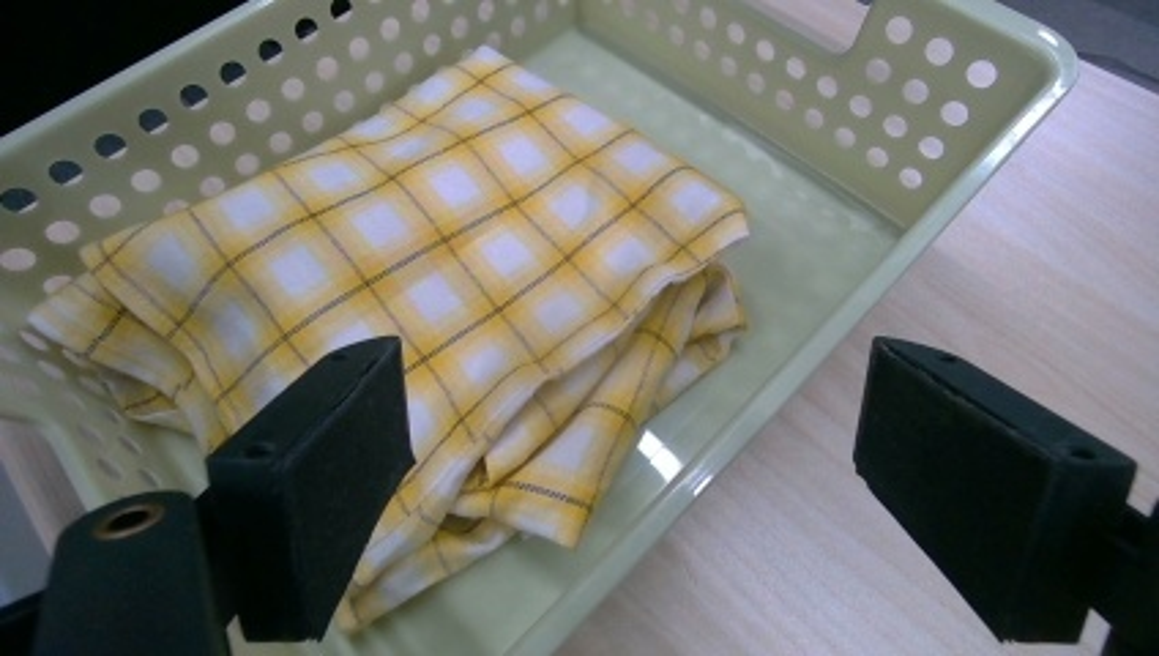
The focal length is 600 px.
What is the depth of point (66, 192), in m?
0.189
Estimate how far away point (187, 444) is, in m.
0.213
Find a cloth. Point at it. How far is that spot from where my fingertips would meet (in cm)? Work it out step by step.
Where the fingertips would meet: at (625, 362), depth ~ 11.2 cm
Cloth: at (487, 228), depth ~ 20.7 cm
Ahead = object depth - fingertip depth = 20.7 - 11.2 = 9.5 cm
Right of the fingertips ~ -4.0 cm
Down from the fingertips ~ -4.1 cm
Total distance = sqrt(ahead**2 + right**2 + down**2) = sqrt(9.5**2 + (-4.0)**2 + (-4.1)**2) = 11.1 cm
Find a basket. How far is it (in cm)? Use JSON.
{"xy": [854, 138], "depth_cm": 23.5}
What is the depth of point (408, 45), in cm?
24.4
